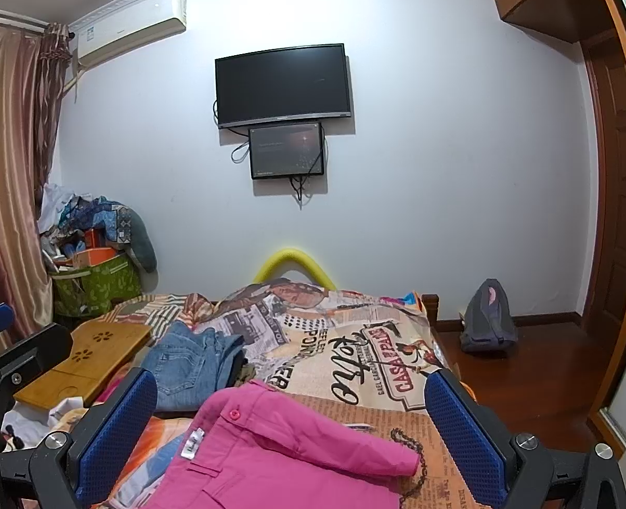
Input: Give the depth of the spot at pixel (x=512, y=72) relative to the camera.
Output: 147.6 cm
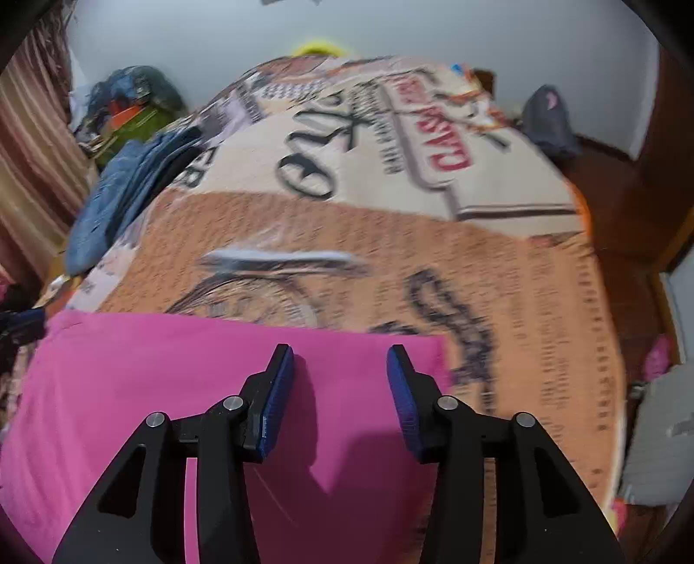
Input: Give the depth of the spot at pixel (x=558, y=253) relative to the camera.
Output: 15.8 cm
